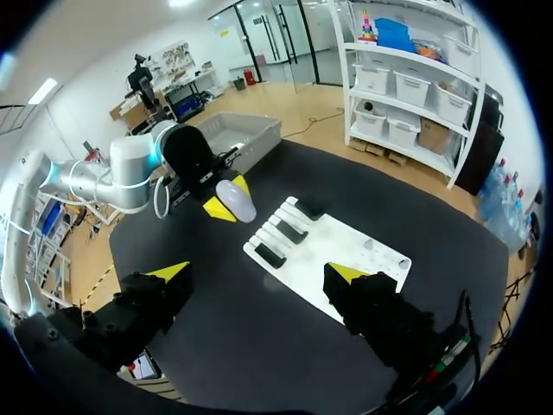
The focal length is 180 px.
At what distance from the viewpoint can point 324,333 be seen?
223 mm

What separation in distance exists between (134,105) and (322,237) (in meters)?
3.476

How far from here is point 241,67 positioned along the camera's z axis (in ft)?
12.109

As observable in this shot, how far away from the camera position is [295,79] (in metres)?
3.082

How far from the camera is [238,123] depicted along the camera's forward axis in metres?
0.663

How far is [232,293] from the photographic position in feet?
0.999

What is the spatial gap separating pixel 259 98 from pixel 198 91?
1663 millimetres

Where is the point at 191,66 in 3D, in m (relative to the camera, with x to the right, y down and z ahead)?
(-1.794, -3.290, 3.256)

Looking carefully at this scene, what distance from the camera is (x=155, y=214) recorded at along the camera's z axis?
491mm

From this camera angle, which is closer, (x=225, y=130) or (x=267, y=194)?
(x=267, y=194)

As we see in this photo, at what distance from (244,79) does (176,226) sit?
4.751 meters

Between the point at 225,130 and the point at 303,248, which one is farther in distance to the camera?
the point at 225,130

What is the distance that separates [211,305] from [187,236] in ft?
0.600

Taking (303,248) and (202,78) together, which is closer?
(303,248)

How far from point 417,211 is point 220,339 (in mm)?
474

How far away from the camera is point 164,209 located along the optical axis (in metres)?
0.496

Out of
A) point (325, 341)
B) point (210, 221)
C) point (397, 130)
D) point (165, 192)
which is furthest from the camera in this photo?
point (397, 130)

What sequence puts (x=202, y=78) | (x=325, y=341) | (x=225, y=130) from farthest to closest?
(x=202, y=78) → (x=225, y=130) → (x=325, y=341)

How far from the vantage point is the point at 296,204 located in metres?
0.362

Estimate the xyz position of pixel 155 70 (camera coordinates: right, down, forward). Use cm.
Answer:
(-244.9, -291.8, 270.4)

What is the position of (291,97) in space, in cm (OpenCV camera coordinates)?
(44.8, -179.2, 275.1)

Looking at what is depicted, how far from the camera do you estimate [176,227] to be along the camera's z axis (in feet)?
1.438

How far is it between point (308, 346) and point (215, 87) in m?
4.822
